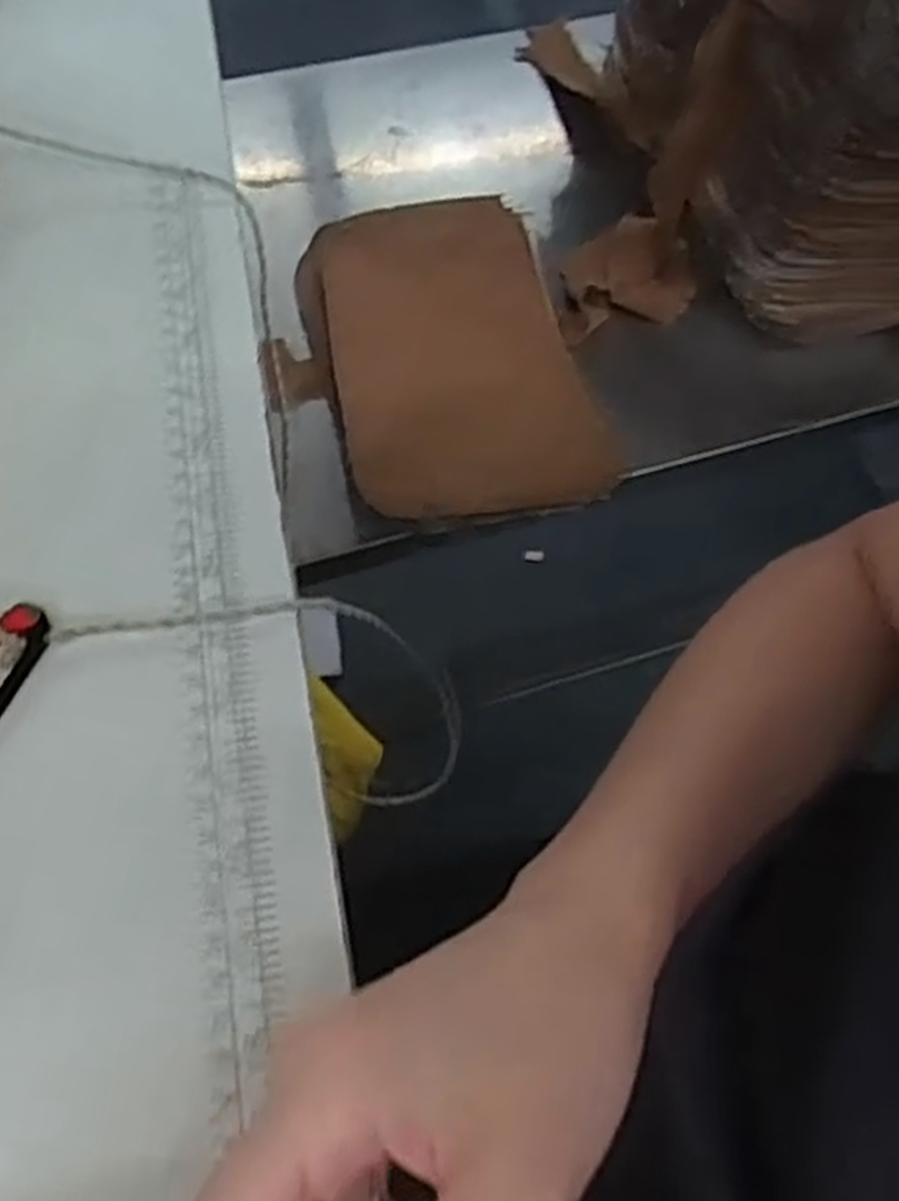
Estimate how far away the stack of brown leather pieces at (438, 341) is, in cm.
71.3
